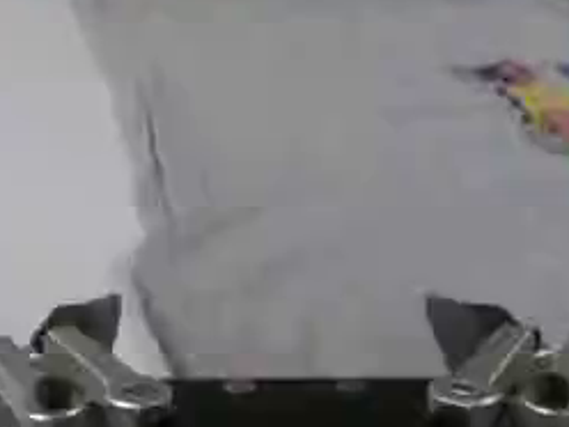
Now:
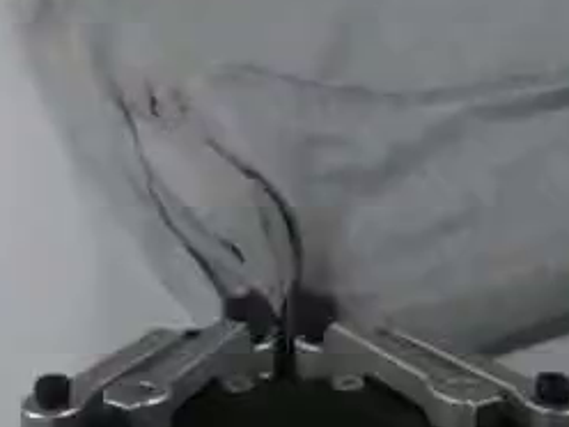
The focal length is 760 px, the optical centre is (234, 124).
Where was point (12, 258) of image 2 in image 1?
out of view
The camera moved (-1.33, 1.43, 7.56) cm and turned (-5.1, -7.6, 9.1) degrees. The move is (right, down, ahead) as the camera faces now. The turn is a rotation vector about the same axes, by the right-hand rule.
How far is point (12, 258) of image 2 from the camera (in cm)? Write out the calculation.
In image 1: out of view, so can't triangulate
Depth by eye ≈ 25.4 cm
